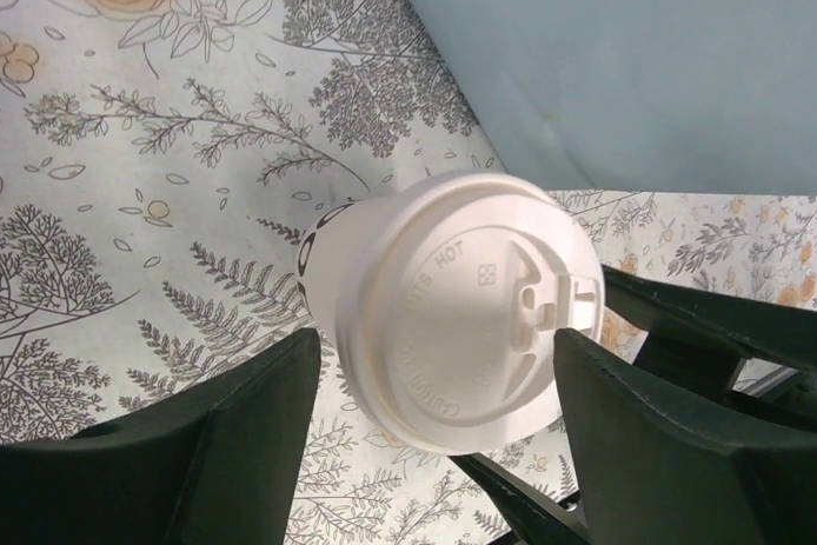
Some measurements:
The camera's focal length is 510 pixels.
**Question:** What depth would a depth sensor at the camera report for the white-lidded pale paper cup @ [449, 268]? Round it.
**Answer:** Approximately 5 in.

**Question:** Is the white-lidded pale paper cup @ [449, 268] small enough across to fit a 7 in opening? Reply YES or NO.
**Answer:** YES.

